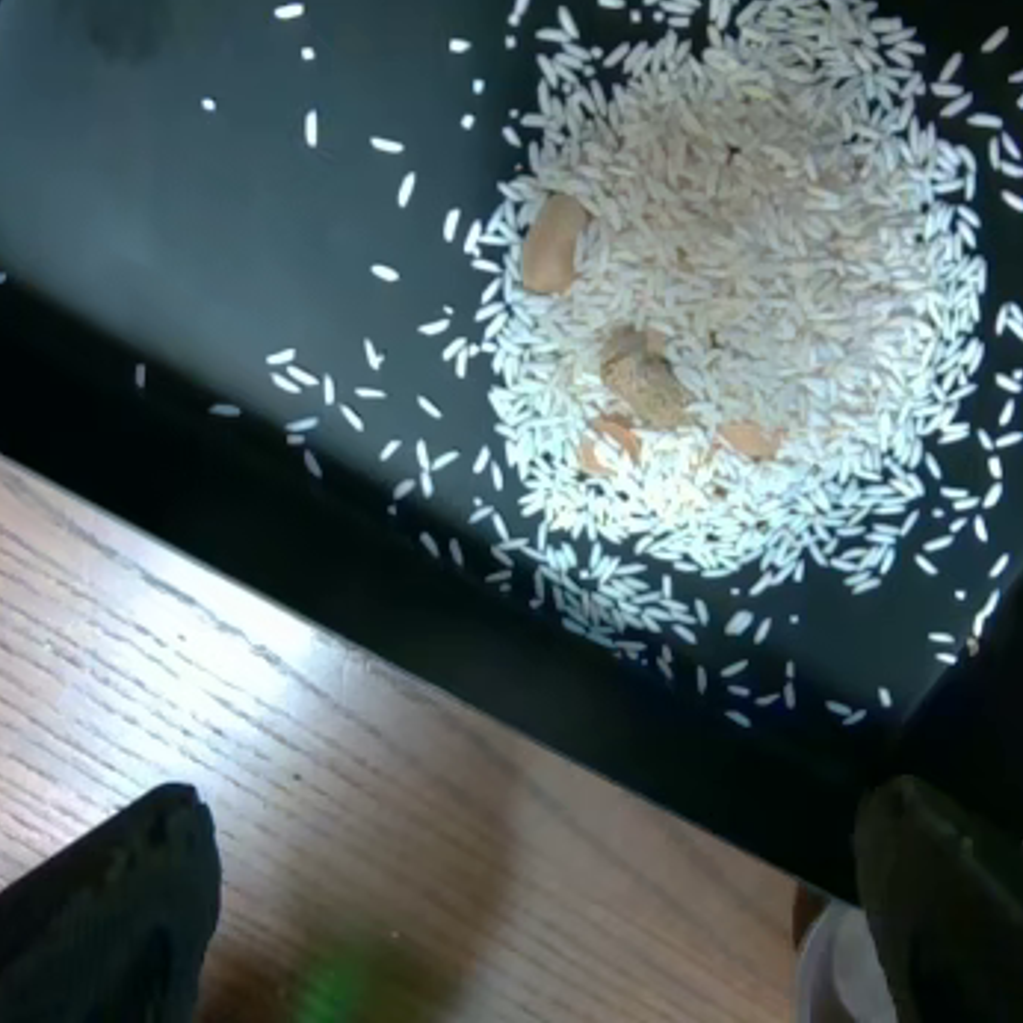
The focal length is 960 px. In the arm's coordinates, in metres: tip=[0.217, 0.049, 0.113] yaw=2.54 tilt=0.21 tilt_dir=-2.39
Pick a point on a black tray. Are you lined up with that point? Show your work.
Black tray: pixel (54, 273)
Where the gripper would land: (501, 510)
Error right in the picture ≈ -0.093 m
Error up in the picture ≈ 0.051 m
Picture right, in the arm's axes = (cos(yaw), sin(yaw)) = (cos(2.54), sin(2.54)) = (-0.824, 0.566)
Picture up, in the arm's axes = (-sin(yaw), cos(yaw)) = (-0.566, -0.824)
Move = error right × picture right + error up × picture up = -0.093 × (-0.824, 0.566) + 0.051 × (-0.566, -0.824) = (0.048, -0.095) m
Target = tip + move = (0.217, 0.049) + (0.048, -0.095) = (0.265, -0.046) m
Distance to move = √(0.048² + (-0.095)²) = 0.106 m
Lined up (within 0.02 m)? 0.106 ≥ 0.02, so no
